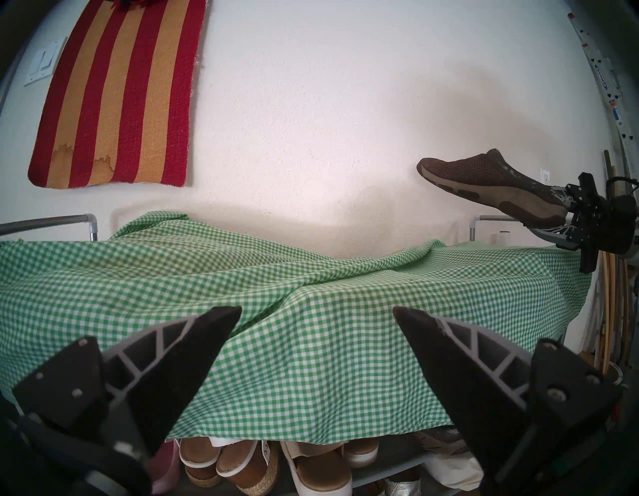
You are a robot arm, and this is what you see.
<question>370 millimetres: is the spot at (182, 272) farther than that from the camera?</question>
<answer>no</answer>
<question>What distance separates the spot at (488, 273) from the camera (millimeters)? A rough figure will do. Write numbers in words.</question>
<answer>two hundred ninety-five millimetres</answer>
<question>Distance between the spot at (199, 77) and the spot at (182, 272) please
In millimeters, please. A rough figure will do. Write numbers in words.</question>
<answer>four hundred forty-five millimetres</answer>
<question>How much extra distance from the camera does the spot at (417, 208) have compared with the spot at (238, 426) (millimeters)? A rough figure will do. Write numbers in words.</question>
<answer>four hundred twenty-three millimetres</answer>
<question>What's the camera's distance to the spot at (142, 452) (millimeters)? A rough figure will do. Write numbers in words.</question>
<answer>fifty-one millimetres</answer>
